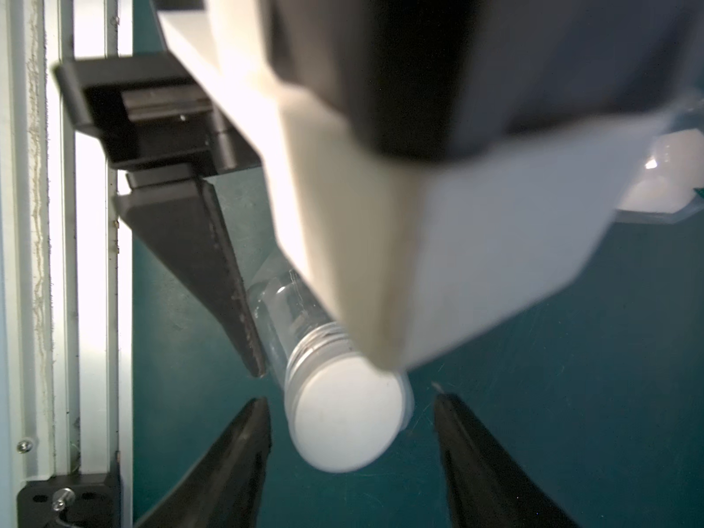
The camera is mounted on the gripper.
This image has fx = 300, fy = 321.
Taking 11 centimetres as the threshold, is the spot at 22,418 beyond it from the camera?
yes
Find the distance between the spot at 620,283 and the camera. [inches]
Around 12.4 inches.
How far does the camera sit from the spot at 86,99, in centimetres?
6.3 centimetres.
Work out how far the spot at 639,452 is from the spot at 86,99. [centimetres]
They're about 54.4 centimetres apart.
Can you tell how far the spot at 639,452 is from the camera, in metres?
0.359 metres or so.
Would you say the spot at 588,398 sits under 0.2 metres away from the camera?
no
